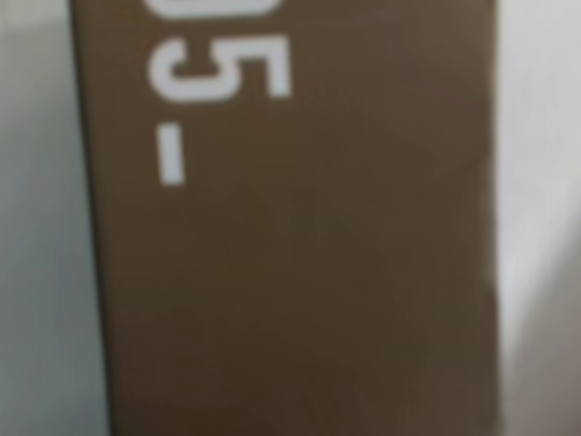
[INFO] the box at <296, 259> camera depth (centimeters): 6.9
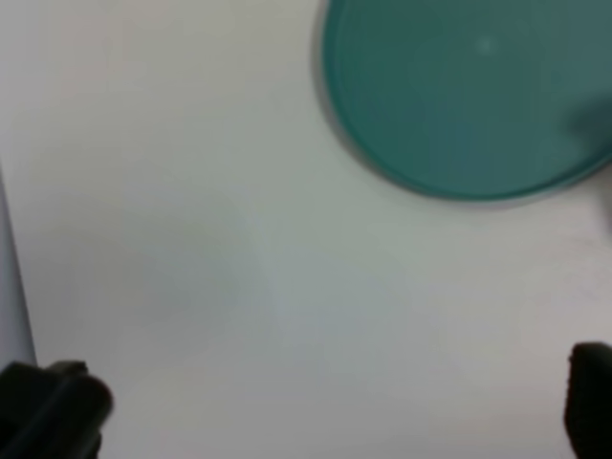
[INFO] pixel <546, 408> camera depth (centimeters): 37.6
